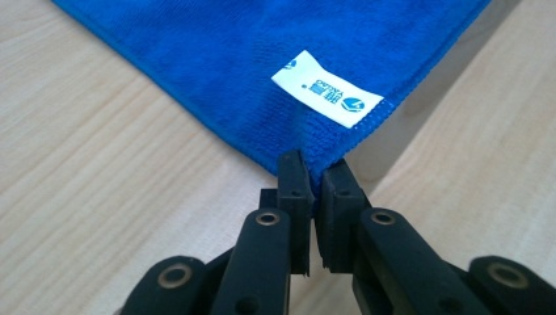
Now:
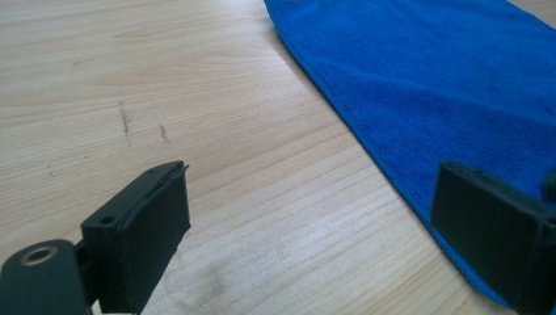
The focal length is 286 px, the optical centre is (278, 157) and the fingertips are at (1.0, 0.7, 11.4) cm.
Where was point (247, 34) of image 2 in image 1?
[10, 4]
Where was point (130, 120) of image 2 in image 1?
out of view
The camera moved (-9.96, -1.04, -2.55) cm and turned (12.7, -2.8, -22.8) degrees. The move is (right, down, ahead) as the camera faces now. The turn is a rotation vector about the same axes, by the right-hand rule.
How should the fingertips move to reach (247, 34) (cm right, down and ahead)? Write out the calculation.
In image 1: (10, 4)
Lens distortion: small
With the camera's turn undone = (10, 4) rotated by (-12.7, 2.8, 22.8) degrees = (119, 7)
Shift in x = 119 - 247 = -128 px
Pixels from centre = 119 - 278 = -159 px
Depth = (focal length * move right - pixels from centre * move ahead) / shift = (286 * (-9.96) - (-159) * (-2.55)) / (-128) = (-2848.56 - 405.45) / (-128) = -3254.01 / (-128) = 25.4 cm
Right of the camera = (x - centre x) * depth / focal length = (247 - 278) * 25.4 / 286 = -2.8 cm
Down from the camera = (y - centre y) * depth / focal length = (34 - 157) * 25.4 / 286 = -10.9 cm
Offset = (right, down, depth) - fingertips = (-2.8, -10.9, 25.4) - (1.0, 0.7, 11.4) = (-3.8, -11.6, 14.0) cm
Between the fingers? no
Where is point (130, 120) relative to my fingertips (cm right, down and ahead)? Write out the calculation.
In image 1: out of view, so can't triangulate
Depth ~ 18.5 cm
Right of the camera ~ -9.7 cm
Down from the camera ~ -2.5 cm
Offset = (right, down, depth) - fingertips = (-9.7, -2.5, 18.5) - (1.0, 0.7, 11.4) = (-10.7, -3.2, 7.1) cm
Between the fingers? no
